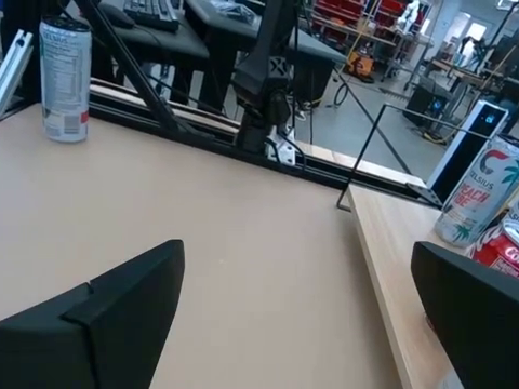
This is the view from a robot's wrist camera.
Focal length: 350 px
Is it correct to say that the red can near <514, 247> sits farther from the camera than the silver-topped can near <498, 169>?
no
If the red can near <514, 247> were slid sideways to the farther side edge of the photo, which edge would it reach, left or right?
left
If the silver-topped can near <498, 169> swapped spots with whatever lies at the centre of the frame, would the centre item head left or right?
right
Pulling the silver-topped can near <498, 169> to centre it in the picture: is the trailing edge its right or left side?
right
